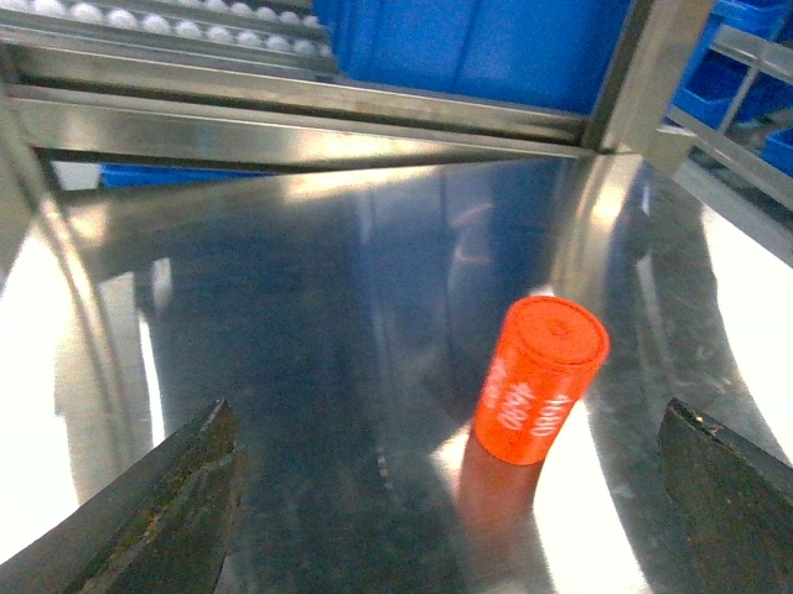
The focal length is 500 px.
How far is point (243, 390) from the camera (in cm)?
29.2
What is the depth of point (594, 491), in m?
0.263
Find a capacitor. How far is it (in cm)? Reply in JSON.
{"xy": [542, 380], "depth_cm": 22.4}
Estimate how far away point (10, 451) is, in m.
0.252
